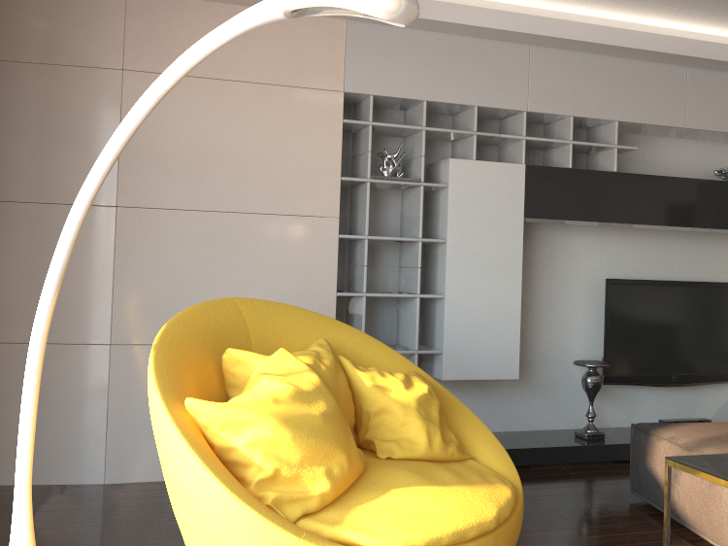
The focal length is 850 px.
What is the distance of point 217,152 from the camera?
4537 millimetres

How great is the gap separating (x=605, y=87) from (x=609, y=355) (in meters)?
1.72

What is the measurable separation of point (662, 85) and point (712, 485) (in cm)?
279

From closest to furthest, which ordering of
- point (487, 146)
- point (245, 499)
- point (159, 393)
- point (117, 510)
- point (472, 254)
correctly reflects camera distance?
1. point (245, 499)
2. point (159, 393)
3. point (117, 510)
4. point (472, 254)
5. point (487, 146)

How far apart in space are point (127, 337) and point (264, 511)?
232 cm

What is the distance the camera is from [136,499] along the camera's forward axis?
13.6 feet

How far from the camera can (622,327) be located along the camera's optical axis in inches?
218

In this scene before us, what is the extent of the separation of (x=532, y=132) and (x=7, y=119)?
306cm

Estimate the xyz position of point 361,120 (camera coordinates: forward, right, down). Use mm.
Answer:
(4753, -11, -849)

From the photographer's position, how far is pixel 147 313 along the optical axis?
4455mm

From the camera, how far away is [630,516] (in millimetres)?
4011

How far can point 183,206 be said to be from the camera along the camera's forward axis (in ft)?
14.7

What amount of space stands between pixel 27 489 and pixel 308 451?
0.83 metres

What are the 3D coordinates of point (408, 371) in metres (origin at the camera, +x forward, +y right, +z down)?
(3.59, 0.19, 0.41)

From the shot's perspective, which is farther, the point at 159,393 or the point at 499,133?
the point at 499,133

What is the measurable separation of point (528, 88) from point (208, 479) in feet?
11.4

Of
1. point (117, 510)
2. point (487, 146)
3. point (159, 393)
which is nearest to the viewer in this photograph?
point (159, 393)

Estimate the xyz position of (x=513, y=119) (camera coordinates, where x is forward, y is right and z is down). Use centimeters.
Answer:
(516, 92, -94)

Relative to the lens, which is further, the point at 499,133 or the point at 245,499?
the point at 499,133

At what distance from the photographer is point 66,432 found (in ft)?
14.4

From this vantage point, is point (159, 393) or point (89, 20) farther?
point (89, 20)

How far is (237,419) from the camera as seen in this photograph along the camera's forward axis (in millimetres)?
2513

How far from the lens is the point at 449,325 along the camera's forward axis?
16.2 ft
